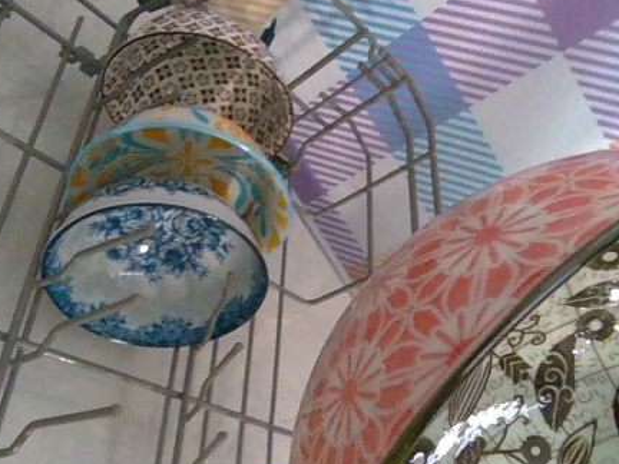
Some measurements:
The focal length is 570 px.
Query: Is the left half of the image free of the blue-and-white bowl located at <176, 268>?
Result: No
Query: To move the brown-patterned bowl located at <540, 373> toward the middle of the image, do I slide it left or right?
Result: Left
